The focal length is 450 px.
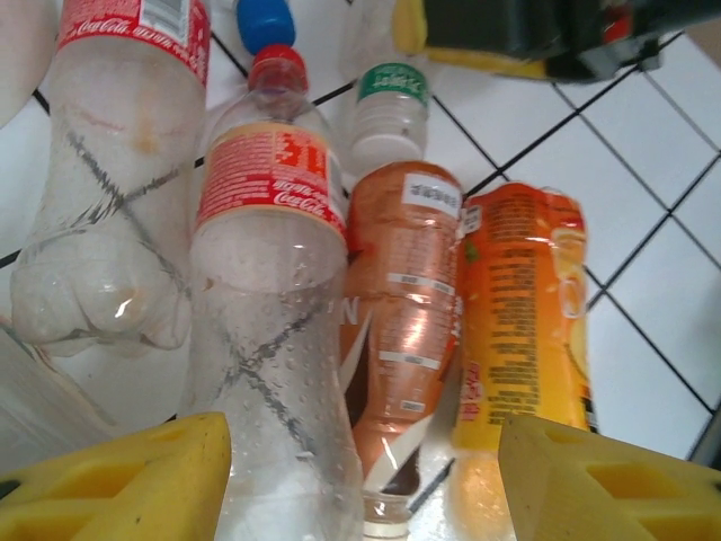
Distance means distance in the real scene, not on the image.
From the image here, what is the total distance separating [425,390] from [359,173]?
0.125 metres

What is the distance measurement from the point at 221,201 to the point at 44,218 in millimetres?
102

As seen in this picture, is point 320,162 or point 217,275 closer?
point 217,275

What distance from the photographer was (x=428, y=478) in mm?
211

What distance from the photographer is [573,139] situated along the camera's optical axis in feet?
1.052

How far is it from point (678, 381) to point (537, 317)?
6.16 inches

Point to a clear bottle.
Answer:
(270,338)

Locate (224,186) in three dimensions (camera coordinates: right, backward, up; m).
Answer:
(-0.050, -0.166, 0.032)

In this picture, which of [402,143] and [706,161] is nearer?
[402,143]

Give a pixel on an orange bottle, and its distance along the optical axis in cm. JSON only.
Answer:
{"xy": [524, 316], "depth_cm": 19.0}

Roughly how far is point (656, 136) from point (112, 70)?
1.236ft

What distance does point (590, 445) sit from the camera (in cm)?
7.5

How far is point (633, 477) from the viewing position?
0.232ft

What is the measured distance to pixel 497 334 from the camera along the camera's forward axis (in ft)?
0.631

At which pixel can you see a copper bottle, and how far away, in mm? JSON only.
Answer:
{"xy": [400, 327], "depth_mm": 173}

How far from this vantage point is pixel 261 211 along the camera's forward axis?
15.8cm

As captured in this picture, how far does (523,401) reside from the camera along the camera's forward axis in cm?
17.7

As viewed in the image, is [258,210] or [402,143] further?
[402,143]

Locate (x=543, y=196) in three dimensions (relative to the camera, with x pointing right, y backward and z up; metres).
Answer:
(0.088, -0.210, 0.036)

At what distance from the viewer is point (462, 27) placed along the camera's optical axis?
0.160 metres
